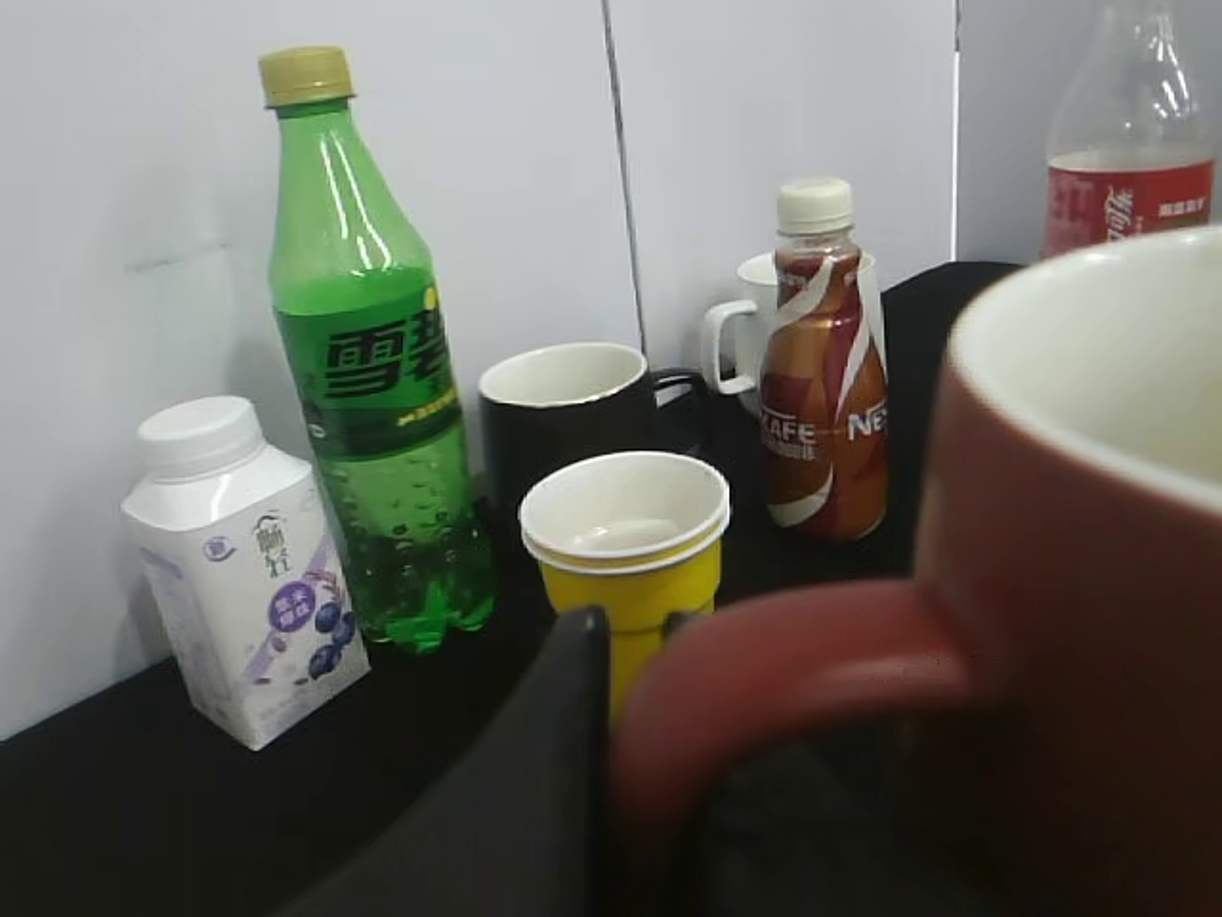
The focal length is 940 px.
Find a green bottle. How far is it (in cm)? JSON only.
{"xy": [354, 287], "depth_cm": 33.2}
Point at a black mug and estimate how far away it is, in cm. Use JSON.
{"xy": [562, 405], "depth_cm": 40.2}
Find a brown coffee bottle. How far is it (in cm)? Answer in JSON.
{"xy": [825, 377], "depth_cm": 41.2}
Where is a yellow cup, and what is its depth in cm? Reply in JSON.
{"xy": [621, 530], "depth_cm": 34.6}
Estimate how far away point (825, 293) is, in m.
0.406
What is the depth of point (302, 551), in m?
0.345
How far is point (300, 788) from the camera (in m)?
0.322
